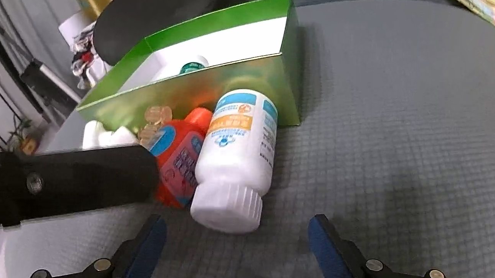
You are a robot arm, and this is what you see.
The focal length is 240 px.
3 centimeters of clearance, enough for the white bottle at (x=233, y=171)? Reply YES or NO.
NO
Which object lies further away from the lens, the green box at (x=276, y=74) or the white bottle at (x=233, y=171)?
green box
